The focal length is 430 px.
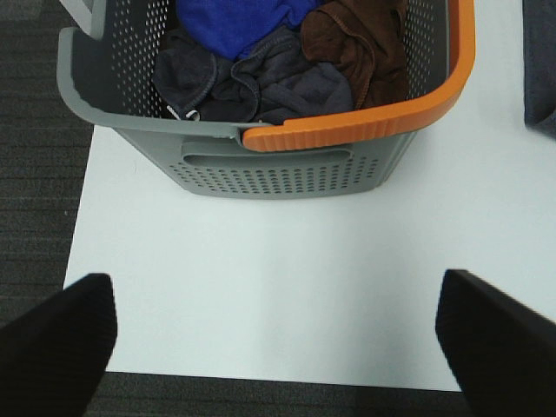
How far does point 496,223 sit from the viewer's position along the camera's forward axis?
1.346 ft

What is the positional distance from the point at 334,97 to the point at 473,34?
13.9 centimetres

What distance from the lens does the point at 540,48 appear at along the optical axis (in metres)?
0.462

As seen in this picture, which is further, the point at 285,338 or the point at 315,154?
the point at 285,338

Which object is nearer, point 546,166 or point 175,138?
point 175,138

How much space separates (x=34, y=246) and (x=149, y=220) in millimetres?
849

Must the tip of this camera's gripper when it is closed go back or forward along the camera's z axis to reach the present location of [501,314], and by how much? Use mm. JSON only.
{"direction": "back", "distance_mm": 28}

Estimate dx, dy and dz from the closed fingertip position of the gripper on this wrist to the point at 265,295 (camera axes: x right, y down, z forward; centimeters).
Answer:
(-1.0, 7.0, 28.8)

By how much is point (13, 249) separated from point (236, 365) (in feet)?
3.204

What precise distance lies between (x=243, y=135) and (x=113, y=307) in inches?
6.17

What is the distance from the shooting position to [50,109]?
48.69 inches

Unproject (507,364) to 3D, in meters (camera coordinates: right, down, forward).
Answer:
(0.048, 0.037, 0.090)

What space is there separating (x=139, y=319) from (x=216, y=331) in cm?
7.6

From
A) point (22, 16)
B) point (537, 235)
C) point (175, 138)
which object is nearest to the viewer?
point (175, 138)

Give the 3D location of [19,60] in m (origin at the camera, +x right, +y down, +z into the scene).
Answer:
(-0.769, -0.387, 1.296)

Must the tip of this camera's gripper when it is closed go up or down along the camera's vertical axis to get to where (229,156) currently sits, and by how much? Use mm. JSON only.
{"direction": "up", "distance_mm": 56}

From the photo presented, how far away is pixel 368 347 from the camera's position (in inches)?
15.21

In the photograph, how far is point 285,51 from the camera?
40.5 cm

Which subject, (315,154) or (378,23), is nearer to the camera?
(315,154)

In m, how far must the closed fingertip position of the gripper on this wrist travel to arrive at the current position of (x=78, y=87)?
0.226

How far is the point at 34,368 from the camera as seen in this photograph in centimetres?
8.2

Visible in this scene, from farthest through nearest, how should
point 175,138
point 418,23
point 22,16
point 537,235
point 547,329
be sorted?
1. point 22,16
2. point 537,235
3. point 418,23
4. point 175,138
5. point 547,329

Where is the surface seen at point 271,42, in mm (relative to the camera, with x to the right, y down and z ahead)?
(-5, -139, 405)

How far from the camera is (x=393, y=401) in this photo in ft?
2.886

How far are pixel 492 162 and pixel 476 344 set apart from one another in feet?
1.222

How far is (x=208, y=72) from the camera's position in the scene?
0.407 meters

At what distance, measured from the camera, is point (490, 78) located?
45.8 centimetres
